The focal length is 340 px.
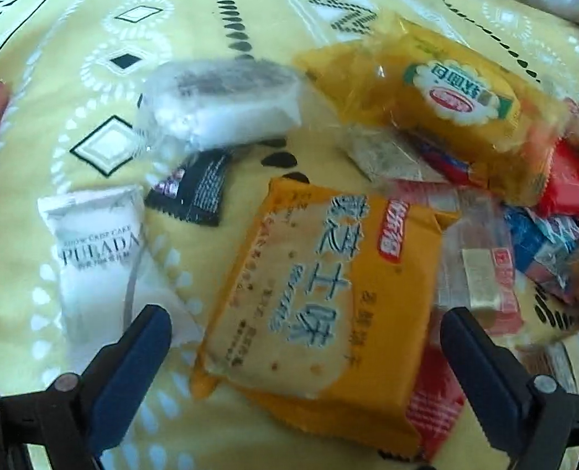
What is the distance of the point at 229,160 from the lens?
0.154 meters

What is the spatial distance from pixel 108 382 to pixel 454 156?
15.6 cm

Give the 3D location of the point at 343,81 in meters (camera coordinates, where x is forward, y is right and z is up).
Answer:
(0.197, 0.034, 0.097)

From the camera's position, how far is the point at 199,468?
0.287 feet

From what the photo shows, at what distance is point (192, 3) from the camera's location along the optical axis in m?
0.276

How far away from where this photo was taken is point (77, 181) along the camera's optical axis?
143 millimetres

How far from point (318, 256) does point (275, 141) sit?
90mm

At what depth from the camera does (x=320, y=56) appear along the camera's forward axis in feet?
0.687

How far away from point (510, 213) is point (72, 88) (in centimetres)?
27.8

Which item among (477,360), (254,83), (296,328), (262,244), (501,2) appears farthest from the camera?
(501,2)

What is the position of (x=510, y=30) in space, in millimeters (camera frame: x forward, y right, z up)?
(349, 321, 297)

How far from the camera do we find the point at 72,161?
149mm

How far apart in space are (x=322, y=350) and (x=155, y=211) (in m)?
0.094

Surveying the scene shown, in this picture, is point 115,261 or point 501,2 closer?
point 115,261

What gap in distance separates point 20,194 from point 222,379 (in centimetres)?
13.9

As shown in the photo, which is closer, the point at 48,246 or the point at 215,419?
the point at 215,419

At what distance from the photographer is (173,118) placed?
139 millimetres

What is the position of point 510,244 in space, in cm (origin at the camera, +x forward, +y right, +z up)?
(12.6, 9.7, -0.5)

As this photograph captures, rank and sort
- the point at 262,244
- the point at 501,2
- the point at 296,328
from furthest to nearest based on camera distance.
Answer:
the point at 501,2, the point at 262,244, the point at 296,328

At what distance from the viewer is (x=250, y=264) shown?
0.382 feet

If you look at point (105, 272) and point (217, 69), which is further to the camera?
point (217, 69)

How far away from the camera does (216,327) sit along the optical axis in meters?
0.106

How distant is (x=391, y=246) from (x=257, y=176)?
0.079 m
